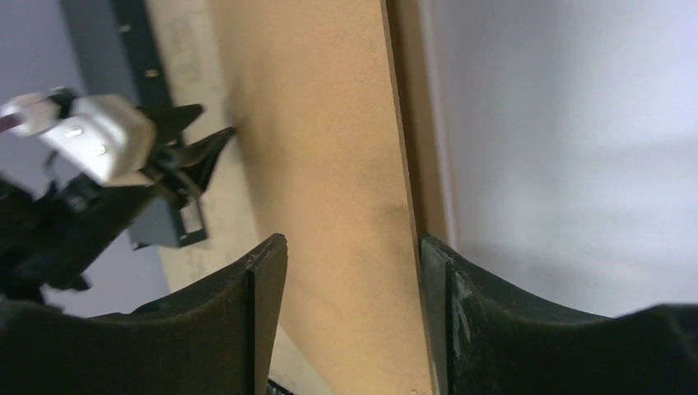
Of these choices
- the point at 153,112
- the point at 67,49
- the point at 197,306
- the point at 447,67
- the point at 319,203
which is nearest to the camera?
the point at 197,306

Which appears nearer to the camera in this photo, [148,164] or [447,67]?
[447,67]

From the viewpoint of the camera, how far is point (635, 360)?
0.038m

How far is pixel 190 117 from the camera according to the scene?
1.212 feet

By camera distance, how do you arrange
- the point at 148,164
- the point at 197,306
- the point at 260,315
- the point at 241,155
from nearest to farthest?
the point at 197,306 < the point at 260,315 < the point at 148,164 < the point at 241,155

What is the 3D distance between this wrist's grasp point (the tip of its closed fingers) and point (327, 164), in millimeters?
91

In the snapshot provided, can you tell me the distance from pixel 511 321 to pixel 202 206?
1.659 ft

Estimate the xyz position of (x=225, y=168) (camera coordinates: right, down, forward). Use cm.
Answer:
(-15.5, -4.2, 42.3)

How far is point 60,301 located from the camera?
0.646m

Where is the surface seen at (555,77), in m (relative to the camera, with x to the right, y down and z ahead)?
(0.095, -0.060, 0.168)

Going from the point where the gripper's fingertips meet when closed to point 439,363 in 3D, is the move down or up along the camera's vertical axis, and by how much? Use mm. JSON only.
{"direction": "down", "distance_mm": 34}

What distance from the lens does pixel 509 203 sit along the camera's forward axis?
0.199 meters

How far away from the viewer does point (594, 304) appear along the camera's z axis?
0.591 ft

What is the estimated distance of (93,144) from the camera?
0.227 m

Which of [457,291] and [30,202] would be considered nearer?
[457,291]

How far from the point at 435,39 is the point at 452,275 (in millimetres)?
157

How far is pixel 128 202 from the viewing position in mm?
298

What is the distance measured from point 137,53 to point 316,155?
1.253 feet

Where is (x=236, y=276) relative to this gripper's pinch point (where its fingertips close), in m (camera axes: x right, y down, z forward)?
(-0.030, 0.004, -0.054)

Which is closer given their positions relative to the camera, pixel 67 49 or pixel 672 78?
pixel 672 78

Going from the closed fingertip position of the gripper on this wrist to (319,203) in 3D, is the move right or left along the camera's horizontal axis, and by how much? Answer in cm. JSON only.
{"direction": "left", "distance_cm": 2.3}

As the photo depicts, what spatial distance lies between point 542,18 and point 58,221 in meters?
0.356

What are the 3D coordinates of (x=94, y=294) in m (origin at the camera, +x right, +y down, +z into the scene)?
(-0.503, 0.174, 0.680)

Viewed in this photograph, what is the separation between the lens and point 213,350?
7.1 cm

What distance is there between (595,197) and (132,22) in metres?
0.552

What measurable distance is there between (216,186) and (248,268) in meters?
0.383

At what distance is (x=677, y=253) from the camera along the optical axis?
15.2 centimetres
